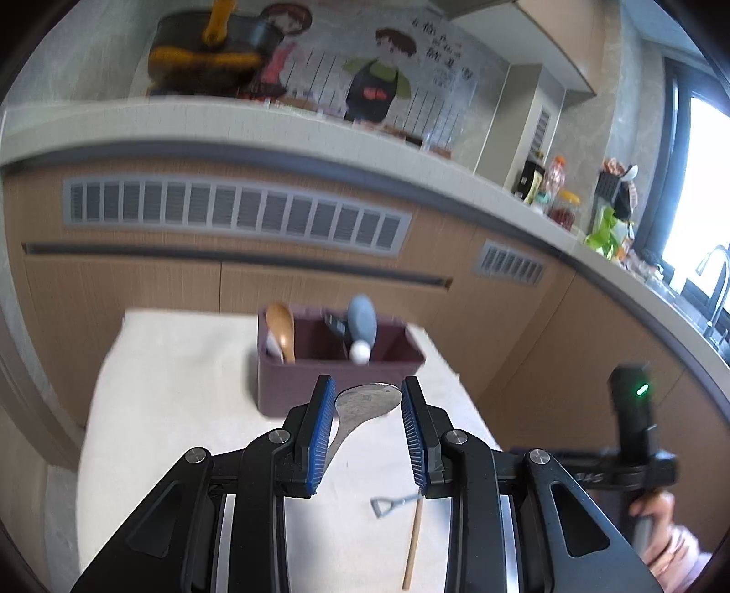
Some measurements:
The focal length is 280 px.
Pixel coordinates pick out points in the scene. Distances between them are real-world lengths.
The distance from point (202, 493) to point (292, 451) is 0.031m.
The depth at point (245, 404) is 0.305m.
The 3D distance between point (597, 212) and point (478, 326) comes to 0.727m.
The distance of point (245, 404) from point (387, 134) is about 0.929m.
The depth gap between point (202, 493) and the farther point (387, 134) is 0.795m.
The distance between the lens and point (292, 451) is 0.075m.
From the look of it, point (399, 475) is 0.286m from the camera.
